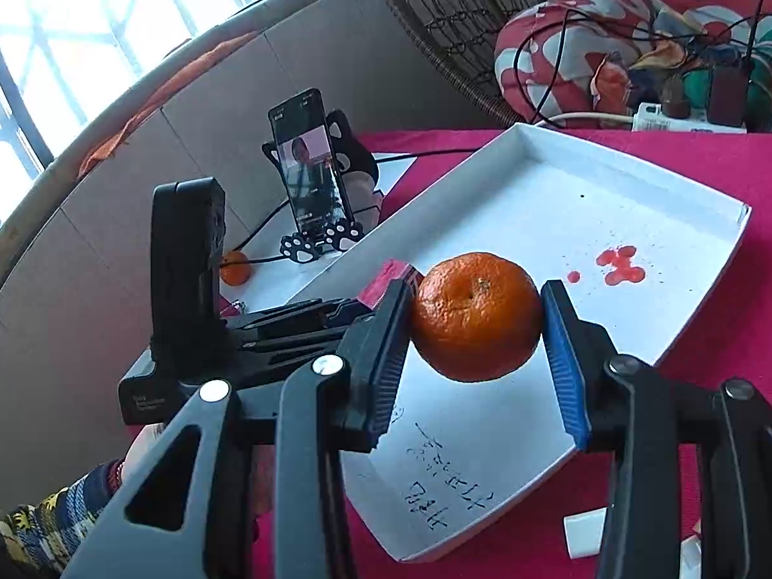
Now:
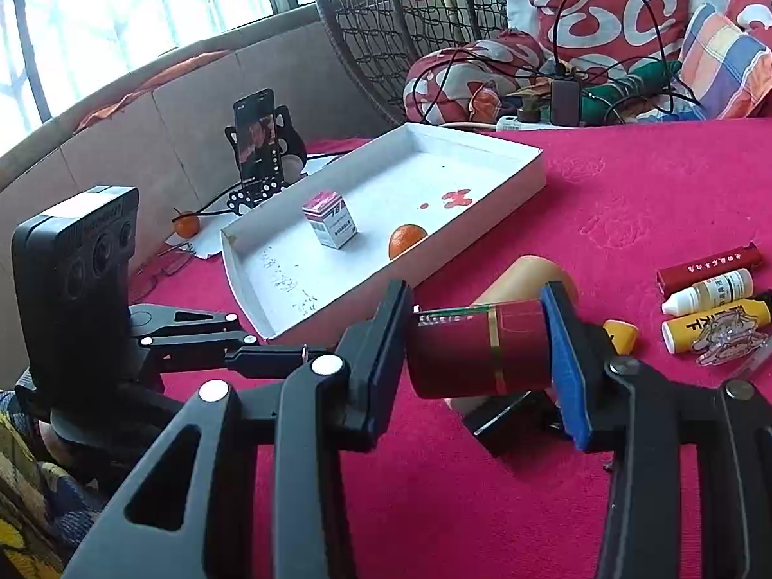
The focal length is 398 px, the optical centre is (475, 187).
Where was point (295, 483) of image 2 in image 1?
on the gripper
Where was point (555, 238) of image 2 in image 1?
out of view
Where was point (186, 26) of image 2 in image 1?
[202, 6]
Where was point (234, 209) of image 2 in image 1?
[290, 256]
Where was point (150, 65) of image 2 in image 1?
[156, 70]
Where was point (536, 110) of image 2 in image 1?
[686, 100]
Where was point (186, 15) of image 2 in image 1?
out of view
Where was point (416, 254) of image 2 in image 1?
hidden
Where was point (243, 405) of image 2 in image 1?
on the gripper
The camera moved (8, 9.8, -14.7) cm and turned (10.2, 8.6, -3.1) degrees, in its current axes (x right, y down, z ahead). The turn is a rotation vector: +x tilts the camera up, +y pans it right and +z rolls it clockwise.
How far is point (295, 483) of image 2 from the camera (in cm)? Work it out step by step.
Same point in image 1: it moves with the camera, so can't triangulate
Depth ~ 4.4 cm
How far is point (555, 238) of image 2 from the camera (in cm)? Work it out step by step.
Same point in image 1: out of view, so can't triangulate
Depth ~ 32.3 cm
